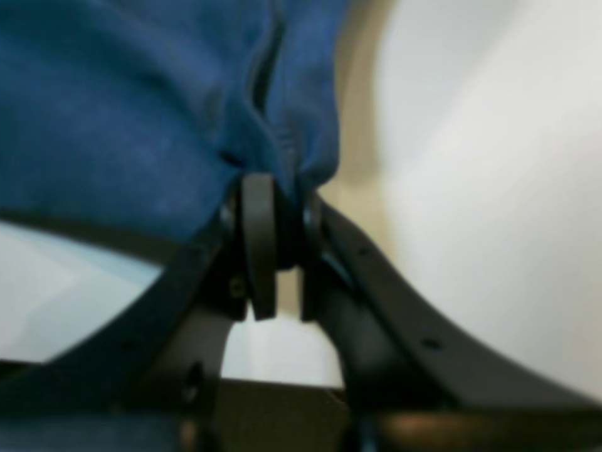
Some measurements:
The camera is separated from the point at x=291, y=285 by 16 cm.
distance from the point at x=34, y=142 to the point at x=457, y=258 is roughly 21 cm
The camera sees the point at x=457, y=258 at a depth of 18 cm.
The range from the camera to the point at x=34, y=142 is 14 cm.
